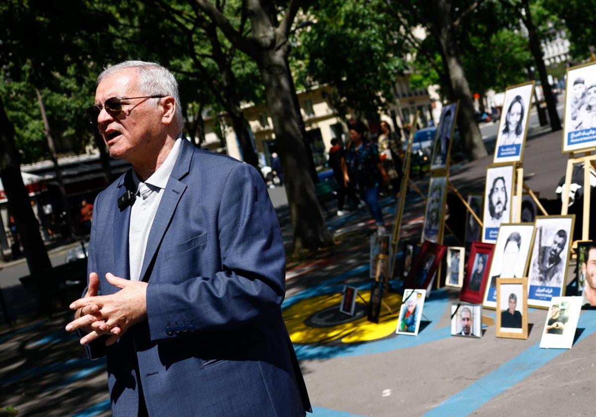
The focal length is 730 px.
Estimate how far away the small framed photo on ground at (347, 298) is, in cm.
770.3
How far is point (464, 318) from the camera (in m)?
6.219
